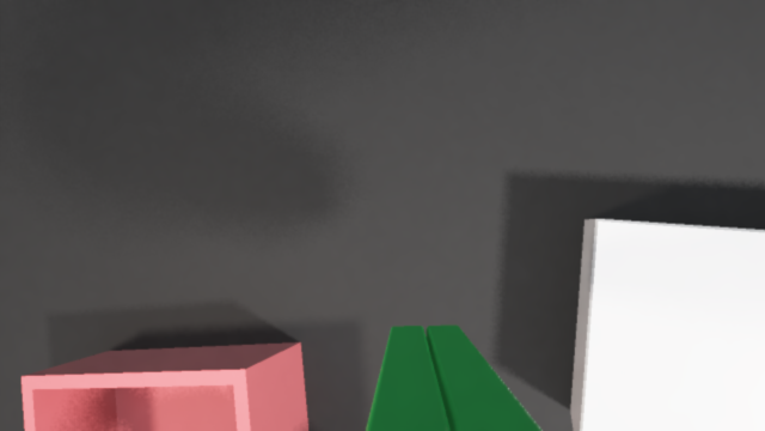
Input: The box seen at (669, 328) is to the right of the end effector, true? Answer yes or no.
Output: Yes
Input: Which way is point (22, 163) from the fingertips, left or right, and how far? Round it. Don't use digits.
Output: Eight inches to the left
Input: What translation, sideways and vertical only, points the jaws at point (465, 172)? Round it. Don't use digits.
Output: One inch to the right / one inch up
Input: Side offset from my fingertips to point (189, 6)? Round it. Don't use digits.
Output: Four inches to the left
Input: I need the approach-axis distance from the fingertips to point (465, 172). Round it. Don't use digits.
Output: Four inches
Input: Please tell me how far I should go up or down in the end effector's frame to center on point (189, 6). Round it. Don't use digits.
Output: Four inches up
Input: Find the depth of point (22, 163). Round it. Don't use digits.
Output: Twelve inches
